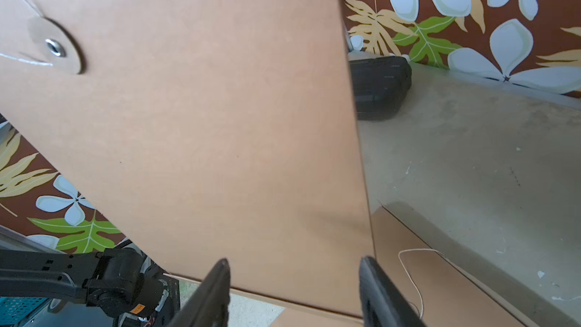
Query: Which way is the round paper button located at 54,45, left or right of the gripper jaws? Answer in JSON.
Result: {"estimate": "left"}
